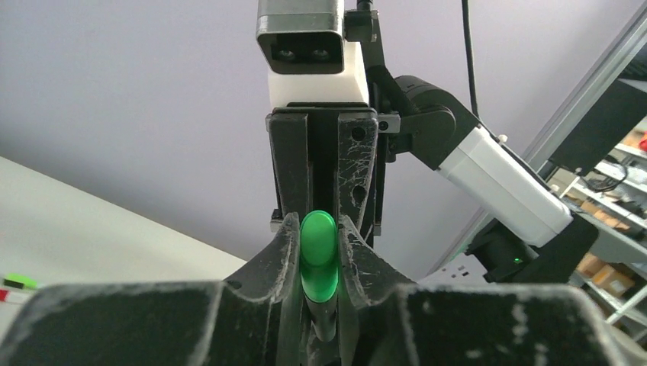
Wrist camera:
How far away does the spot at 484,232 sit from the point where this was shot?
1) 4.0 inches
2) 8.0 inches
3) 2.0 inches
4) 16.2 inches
4) 16.2 inches
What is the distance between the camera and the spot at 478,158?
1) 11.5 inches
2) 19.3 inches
1) 11.5 inches
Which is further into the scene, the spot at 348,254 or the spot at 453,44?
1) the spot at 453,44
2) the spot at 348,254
1) the spot at 453,44
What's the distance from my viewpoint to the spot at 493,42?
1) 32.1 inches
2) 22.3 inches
2) 22.3 inches
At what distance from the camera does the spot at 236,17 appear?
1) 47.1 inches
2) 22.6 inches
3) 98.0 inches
2) 22.6 inches
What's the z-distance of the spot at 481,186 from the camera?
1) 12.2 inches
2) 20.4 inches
1) 12.2 inches
